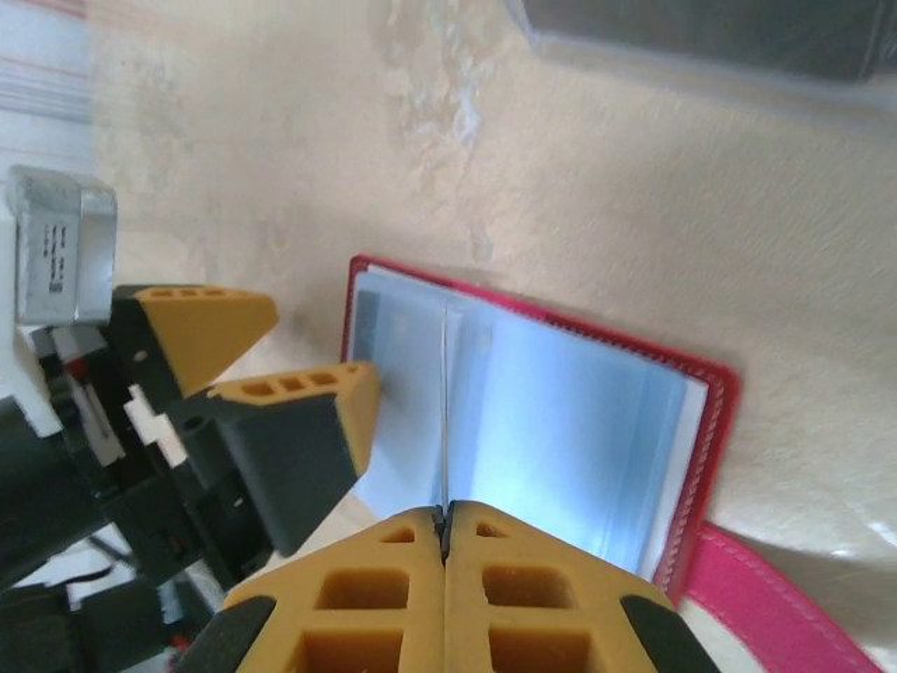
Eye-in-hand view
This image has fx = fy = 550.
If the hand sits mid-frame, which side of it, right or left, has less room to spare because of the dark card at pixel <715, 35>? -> right
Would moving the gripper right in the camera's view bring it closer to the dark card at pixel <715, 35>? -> yes
